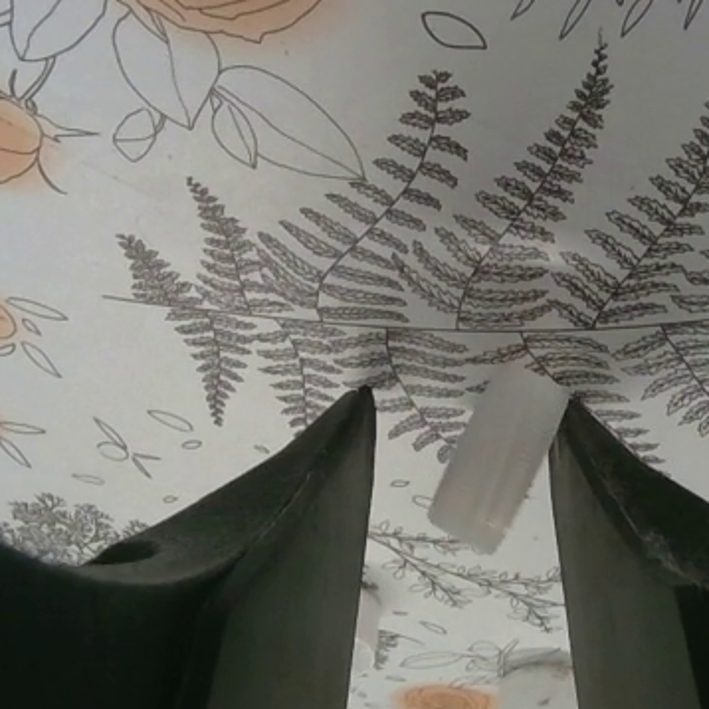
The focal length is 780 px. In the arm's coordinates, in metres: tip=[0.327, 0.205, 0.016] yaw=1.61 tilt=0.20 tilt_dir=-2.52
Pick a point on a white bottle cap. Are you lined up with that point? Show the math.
White bottle cap: pixel (502, 446)
Where the gripper would land: (463, 393)
Offset right in the image ≈ 0.008 m
Offset up in the image ≈ -0.004 m
Image right, in the arm's axes = (cos(yaw), sin(yaw)) = (cos(1.61), sin(1.61)) = (-0.039, 0.999)
Image up, in the arm's axes = (-sin(yaw), cos(yaw)) = (-0.999, -0.039)
Move = offset right × image right + offset up × image up = 0.008 × (-0.039, 0.999) + (-0.004) × (-0.999, -0.039) = (0.004, 0.008) m
Goal = tip + move = (0.327, 0.205) + (0.004, 0.008) = (0.331, 0.213) m
Length of the move = √(0.004² + 0.008²) = 0.009 m
Lined up (within 0.02 m)? 0.009 < 0.02, so yes
